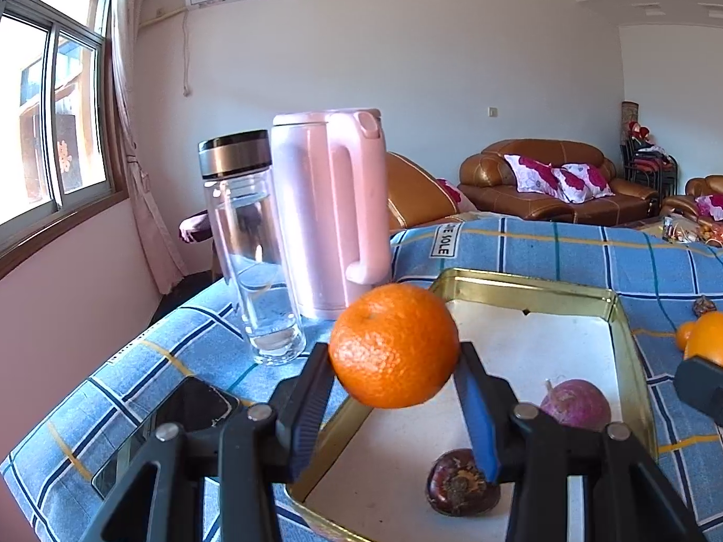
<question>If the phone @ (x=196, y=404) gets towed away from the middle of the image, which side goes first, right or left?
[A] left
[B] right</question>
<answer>[A] left</answer>
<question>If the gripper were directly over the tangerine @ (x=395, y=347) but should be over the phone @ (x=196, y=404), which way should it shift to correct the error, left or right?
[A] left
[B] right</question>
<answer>[A] left</answer>
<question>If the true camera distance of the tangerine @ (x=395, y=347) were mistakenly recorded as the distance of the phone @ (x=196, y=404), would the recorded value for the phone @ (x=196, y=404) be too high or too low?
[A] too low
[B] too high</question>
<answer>[A] too low</answer>
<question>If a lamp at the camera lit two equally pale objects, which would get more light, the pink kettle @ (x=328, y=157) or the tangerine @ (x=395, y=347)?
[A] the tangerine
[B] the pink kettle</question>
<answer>[A] the tangerine</answer>
